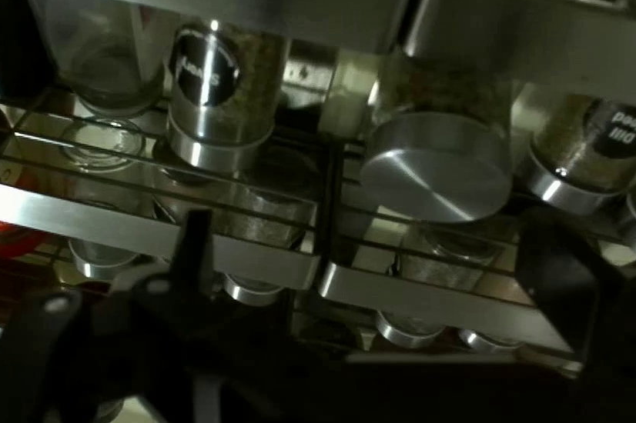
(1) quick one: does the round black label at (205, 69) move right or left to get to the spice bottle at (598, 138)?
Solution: right
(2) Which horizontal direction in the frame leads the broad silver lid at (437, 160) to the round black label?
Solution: left
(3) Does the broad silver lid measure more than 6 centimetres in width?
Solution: Nope
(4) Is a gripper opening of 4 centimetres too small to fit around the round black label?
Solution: Nope
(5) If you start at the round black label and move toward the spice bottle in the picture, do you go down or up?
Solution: down
